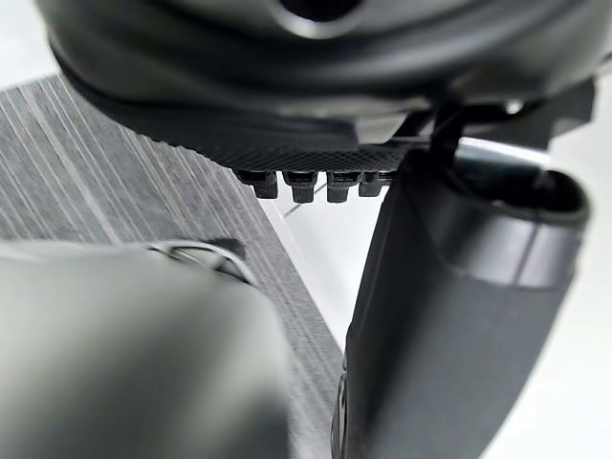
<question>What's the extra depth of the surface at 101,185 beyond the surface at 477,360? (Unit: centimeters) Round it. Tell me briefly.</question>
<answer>Roughly 47 centimeters.</answer>
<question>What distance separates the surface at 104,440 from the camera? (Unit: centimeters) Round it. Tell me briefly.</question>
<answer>Maybe 10 centimeters.</answer>
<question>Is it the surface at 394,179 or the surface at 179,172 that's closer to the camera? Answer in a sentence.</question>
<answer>The surface at 394,179 is closer.</answer>
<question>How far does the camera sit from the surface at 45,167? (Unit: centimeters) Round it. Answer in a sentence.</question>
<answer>It's 49 centimeters away.</answer>
